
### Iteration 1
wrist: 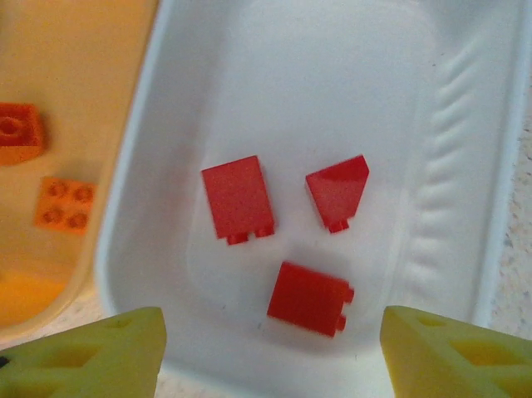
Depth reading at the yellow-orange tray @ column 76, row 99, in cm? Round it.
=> Estimated at 22cm.
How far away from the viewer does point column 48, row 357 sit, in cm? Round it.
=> Around 7cm.
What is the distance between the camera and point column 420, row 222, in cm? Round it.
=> Around 18cm.
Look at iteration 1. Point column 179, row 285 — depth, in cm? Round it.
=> It's roughly 20cm from the lens.

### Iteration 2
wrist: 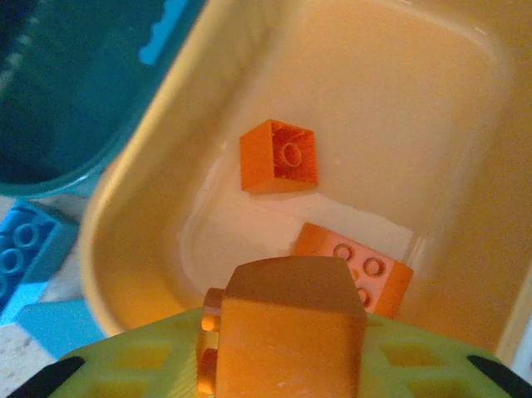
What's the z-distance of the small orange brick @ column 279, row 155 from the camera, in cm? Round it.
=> The depth is 17cm.
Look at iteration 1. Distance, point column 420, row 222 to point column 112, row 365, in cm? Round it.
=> Roughly 17cm in a straight line.
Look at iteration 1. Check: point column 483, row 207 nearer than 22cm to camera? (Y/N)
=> Y

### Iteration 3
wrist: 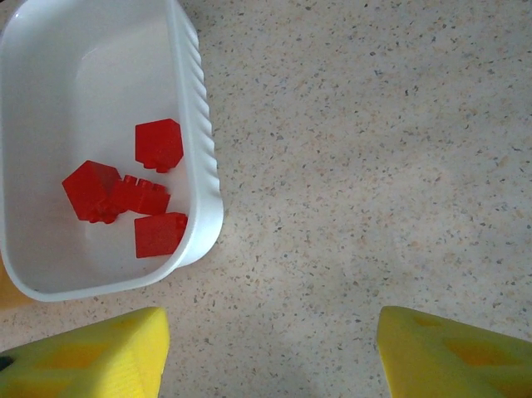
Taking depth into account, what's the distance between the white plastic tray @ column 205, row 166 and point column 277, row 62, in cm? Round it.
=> 11cm or so.
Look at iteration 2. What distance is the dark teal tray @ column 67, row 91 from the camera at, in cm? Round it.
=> Roughly 21cm from the viewpoint.
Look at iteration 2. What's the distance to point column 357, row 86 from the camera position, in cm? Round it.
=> It's roughly 19cm from the lens.

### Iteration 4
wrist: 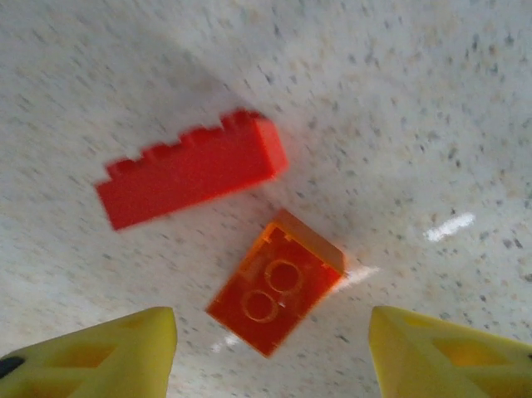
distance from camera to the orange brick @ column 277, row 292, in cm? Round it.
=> Close to 12cm.
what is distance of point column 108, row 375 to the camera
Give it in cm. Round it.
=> Estimated at 6cm.
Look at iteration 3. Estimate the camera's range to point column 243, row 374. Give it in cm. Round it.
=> Close to 24cm.
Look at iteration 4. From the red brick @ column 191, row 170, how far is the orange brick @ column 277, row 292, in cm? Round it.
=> Around 5cm.
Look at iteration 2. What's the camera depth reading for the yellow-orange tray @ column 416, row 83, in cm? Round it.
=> It's about 19cm away.
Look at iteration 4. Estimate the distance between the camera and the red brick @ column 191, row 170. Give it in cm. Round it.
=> I'd say 11cm.
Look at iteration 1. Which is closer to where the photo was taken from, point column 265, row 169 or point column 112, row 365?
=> That would be point column 112, row 365.
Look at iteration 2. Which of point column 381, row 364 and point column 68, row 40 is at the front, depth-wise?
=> Point column 381, row 364 is closer.
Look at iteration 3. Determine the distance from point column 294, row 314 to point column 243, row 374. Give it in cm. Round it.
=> About 6cm.
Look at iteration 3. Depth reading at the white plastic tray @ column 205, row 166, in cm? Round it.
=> 22cm.
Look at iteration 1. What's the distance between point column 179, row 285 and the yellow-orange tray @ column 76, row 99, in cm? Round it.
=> They're about 15cm apart.
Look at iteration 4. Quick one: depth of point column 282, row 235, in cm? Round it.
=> It's 12cm away.
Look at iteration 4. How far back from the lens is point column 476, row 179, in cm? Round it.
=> About 12cm.
